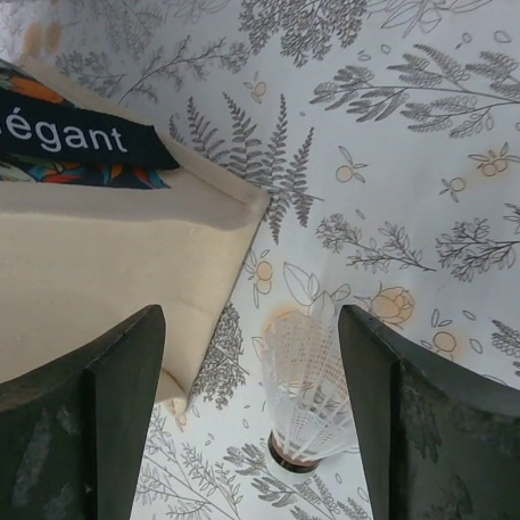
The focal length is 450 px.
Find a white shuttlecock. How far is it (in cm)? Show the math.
Position in the image: (303, 376)
Opposite edges: (290, 312), (315, 466)
Size in the image = √((315 − 290)² + (466 − 312)²) = 156 px
Real size ≈ 7.3 cm
Depth = focal length × real size / size in the image = 450 × 7.3 / 156 = 21.1 cm
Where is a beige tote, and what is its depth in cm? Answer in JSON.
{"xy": [7, 275], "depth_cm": 16.9}
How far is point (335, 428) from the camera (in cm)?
21.2
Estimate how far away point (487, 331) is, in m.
0.173
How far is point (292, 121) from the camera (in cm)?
23.0
